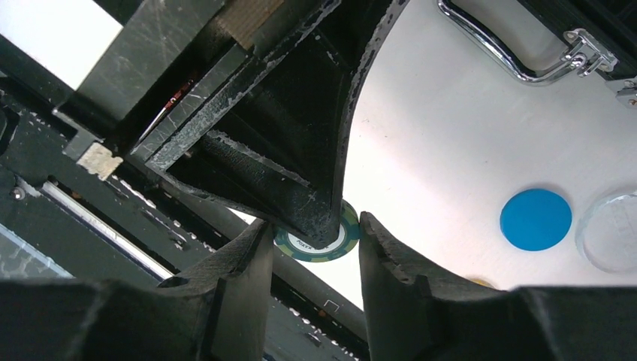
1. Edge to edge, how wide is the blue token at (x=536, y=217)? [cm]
5.2
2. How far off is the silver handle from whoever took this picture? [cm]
19.1
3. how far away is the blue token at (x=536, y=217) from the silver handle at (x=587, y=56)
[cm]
11.8
